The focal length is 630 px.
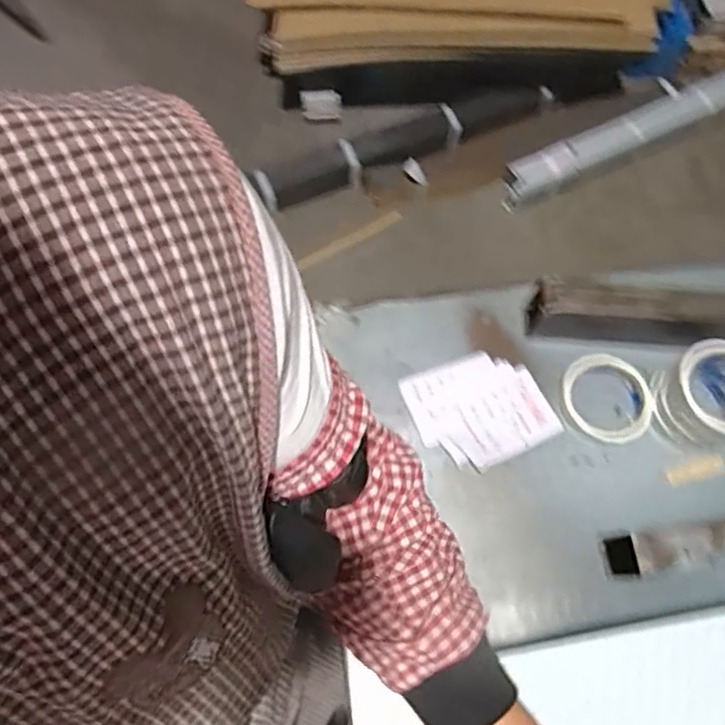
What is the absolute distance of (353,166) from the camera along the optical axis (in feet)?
5.641

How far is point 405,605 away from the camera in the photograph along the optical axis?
1.311ft

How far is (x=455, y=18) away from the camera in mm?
1564

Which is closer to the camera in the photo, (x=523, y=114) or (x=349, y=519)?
(x=349, y=519)

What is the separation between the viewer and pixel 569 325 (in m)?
0.716

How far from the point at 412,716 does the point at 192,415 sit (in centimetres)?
49.4

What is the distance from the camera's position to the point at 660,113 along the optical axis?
1.723m

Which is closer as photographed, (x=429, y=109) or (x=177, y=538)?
(x=177, y=538)

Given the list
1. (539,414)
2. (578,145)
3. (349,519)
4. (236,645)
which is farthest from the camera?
(578,145)

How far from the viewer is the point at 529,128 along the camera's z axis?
174.6 centimetres

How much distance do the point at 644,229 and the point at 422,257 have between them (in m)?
0.684

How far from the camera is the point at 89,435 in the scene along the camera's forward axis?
8.33 inches

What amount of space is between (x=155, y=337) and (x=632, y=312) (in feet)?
1.830

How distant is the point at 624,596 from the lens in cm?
60.8

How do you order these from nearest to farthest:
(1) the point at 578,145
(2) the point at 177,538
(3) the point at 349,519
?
(2) the point at 177,538, (3) the point at 349,519, (1) the point at 578,145

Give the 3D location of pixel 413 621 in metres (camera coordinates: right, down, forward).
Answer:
(0.032, 0.164, 0.399)

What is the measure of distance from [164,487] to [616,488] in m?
0.551

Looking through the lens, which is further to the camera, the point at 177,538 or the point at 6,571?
the point at 177,538

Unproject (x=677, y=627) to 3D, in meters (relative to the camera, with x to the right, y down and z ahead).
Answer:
(0.266, 0.223, 0.532)

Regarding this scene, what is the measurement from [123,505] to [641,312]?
57.1 centimetres

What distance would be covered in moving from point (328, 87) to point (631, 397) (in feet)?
4.570

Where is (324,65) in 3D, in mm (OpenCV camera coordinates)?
(-102, -793, 1689)

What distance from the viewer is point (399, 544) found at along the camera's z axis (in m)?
0.398
